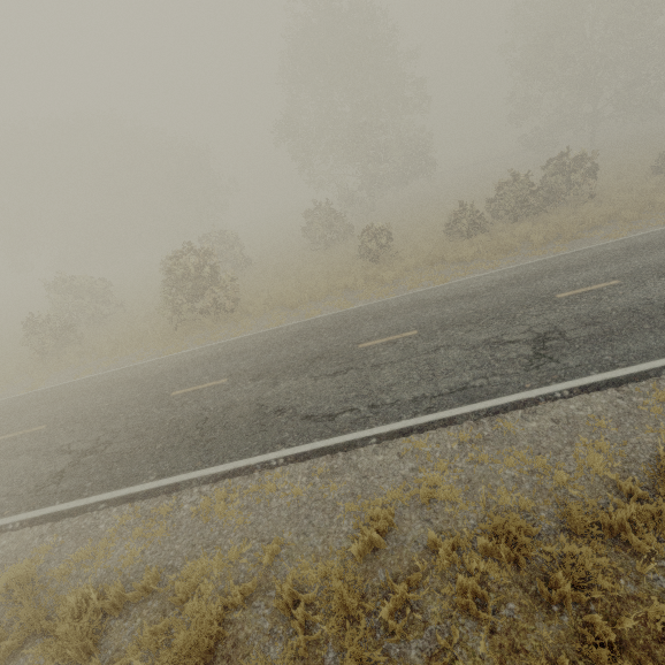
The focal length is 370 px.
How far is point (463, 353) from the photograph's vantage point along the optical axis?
909 centimetres

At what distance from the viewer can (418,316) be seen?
11624 mm

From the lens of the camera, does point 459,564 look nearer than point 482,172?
Yes

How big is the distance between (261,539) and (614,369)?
7411 mm

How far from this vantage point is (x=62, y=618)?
5.64 metres

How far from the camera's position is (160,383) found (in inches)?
483

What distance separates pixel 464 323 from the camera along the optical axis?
1039cm

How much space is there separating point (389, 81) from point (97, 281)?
93.1ft

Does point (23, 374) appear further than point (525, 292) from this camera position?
Yes

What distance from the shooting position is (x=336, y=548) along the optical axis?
5735 mm

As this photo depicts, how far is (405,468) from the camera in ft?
22.1

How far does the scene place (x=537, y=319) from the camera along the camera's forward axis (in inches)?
377

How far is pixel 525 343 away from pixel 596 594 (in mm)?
5608

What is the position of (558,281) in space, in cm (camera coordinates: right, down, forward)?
(705, -161, 1125)

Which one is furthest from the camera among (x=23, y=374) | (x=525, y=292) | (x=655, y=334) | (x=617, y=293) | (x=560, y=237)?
(x=23, y=374)

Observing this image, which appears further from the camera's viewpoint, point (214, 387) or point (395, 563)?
point (214, 387)

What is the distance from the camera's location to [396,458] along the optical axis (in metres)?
6.99

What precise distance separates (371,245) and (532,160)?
109 feet

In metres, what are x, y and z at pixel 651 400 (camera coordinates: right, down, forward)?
(5.75, 1.22, 6.54)

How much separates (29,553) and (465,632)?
8027 millimetres

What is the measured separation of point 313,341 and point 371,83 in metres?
31.6

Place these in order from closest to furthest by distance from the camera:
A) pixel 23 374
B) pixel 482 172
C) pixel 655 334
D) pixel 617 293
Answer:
pixel 655 334 → pixel 617 293 → pixel 23 374 → pixel 482 172
